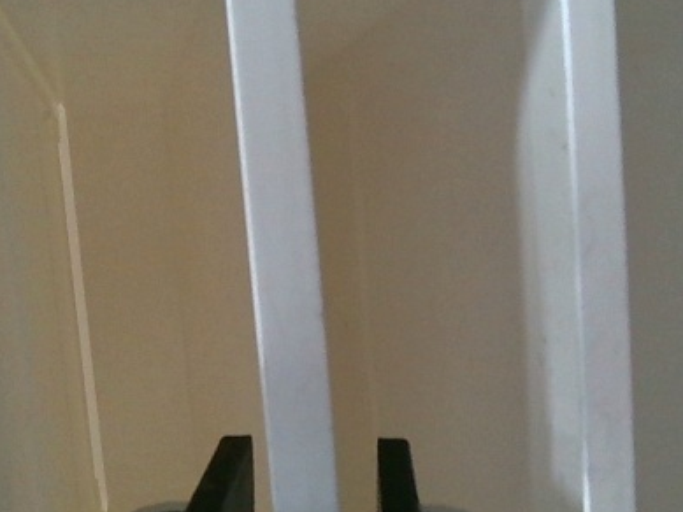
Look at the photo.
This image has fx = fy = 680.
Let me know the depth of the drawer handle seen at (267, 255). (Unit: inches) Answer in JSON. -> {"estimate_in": 4.6}
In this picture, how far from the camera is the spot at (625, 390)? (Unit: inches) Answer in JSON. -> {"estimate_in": 5.6}
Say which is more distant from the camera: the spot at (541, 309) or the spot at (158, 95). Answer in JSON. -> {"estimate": "spot at (158, 95)"}
